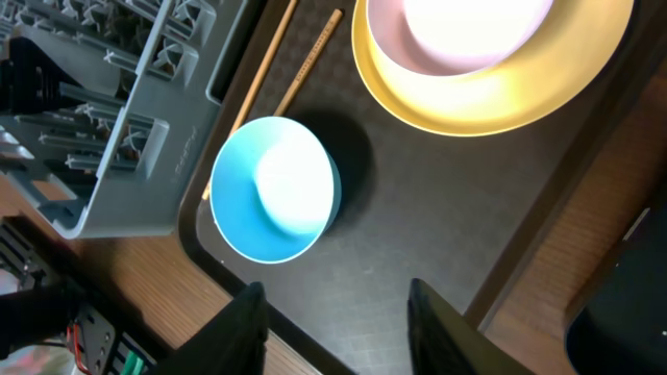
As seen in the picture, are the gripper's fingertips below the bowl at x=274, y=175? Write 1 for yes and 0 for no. 1
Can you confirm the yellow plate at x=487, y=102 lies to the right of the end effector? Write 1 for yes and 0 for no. 1
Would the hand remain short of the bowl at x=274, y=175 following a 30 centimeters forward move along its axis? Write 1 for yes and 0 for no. 0
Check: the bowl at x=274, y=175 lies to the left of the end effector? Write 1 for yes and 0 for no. 1
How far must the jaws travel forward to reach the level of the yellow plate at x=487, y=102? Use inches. ~7.2 inches
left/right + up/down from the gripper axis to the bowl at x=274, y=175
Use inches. 2.1 inches left / 2.1 inches down
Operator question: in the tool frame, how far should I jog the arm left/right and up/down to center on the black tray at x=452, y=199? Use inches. 3.7 inches right / 1.9 inches down
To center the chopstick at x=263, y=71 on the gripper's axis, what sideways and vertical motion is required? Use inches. 2.7 inches left / 1.4 inches up
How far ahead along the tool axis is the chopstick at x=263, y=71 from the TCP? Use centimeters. ~27.9 centimeters
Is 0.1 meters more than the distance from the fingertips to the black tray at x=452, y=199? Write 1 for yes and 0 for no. 0
